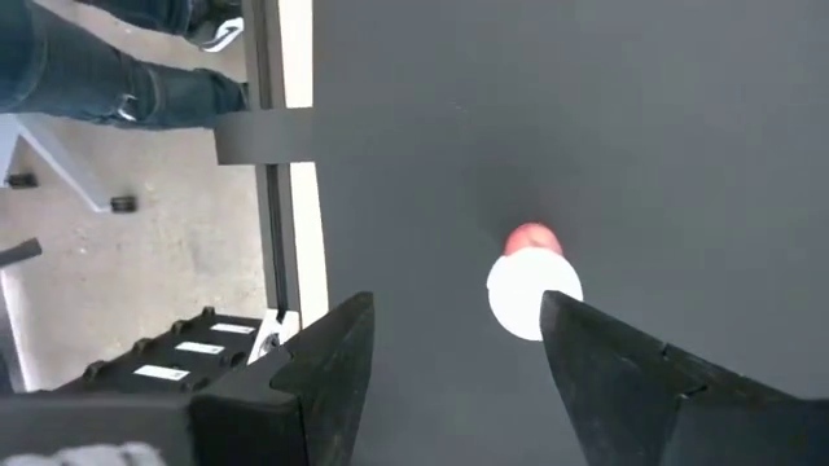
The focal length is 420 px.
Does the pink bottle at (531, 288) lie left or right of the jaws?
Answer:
Easy: right.
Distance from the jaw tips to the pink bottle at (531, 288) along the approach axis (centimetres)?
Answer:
The pink bottle at (531, 288) is 1.5 cm ahead.
